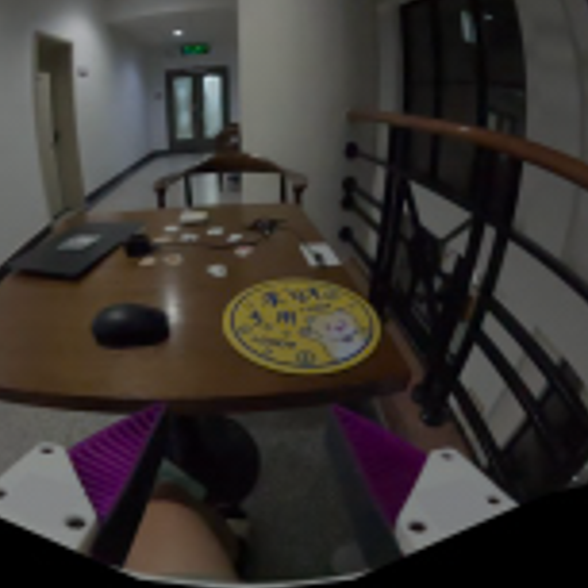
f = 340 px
(1) distance camera the surface at <305, 186>
Round it. Tell me briefly.
Solution: That's 4 feet.
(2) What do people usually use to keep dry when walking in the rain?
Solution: An umbrella or a raincoat
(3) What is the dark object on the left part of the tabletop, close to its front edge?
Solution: It's a black computer mouse.
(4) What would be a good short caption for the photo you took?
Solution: Gripper approaching a cluttered table by a hallway
(5) Estimate the distance from the camera to the surface at <163, 163>. Round it. Tell me briefly.
Solution: It's about 19 feet away.
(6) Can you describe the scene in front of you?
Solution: I'm facing a table with several items spread across its top, in a dim indoor space beside a railing. A chair stands at the far side, and a hallway leads back to a set of double doors. My two gripper fingers show at the bottom of the view.
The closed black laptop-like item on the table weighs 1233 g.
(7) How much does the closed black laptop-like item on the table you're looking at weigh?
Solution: 1233 g
